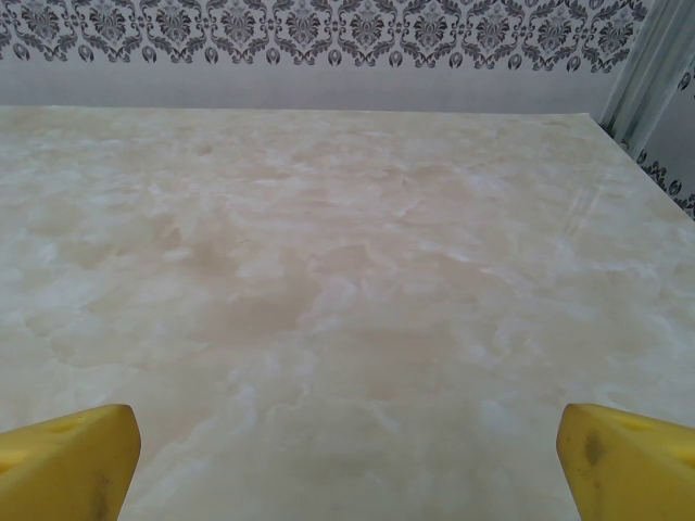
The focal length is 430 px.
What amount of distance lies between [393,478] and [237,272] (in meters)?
0.14

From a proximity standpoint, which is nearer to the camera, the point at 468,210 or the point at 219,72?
the point at 468,210

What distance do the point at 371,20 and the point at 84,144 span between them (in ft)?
0.92

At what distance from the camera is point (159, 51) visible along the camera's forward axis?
0.41 meters

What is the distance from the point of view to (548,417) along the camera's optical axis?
0.19 m

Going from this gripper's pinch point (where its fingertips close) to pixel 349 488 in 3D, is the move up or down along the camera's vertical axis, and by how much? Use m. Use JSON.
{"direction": "down", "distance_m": 0.054}

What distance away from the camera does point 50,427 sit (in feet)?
0.26

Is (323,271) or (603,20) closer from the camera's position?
(323,271)

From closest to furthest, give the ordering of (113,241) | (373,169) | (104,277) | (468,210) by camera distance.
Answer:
(104,277) → (113,241) → (468,210) → (373,169)

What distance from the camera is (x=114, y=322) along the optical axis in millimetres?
225

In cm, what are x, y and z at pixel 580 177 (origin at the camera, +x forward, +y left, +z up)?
(34.8, -19.1, 7.2)

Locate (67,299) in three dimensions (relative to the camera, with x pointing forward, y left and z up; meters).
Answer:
(0.235, 0.156, -0.019)

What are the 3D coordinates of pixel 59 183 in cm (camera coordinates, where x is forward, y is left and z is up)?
(31.7, 21.7, 6.1)

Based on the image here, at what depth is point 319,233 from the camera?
283 millimetres

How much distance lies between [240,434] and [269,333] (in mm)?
55

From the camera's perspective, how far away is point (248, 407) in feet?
0.63

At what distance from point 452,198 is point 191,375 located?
0.22 m

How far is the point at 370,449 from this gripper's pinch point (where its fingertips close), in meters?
0.10

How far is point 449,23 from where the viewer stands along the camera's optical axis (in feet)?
1.30

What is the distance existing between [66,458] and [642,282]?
297mm

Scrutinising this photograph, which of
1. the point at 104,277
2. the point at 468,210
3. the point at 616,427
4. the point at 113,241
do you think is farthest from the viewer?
the point at 468,210

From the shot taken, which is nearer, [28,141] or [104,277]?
[104,277]

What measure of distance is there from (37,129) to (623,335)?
48.1 cm

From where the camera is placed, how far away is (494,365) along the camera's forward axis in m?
0.21

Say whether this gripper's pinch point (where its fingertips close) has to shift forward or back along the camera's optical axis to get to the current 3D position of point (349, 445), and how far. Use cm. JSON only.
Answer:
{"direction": "forward", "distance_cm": 8.8}

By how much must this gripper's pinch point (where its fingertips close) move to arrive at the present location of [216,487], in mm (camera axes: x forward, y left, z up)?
(74, 52, -53)

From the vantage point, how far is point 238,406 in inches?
7.57
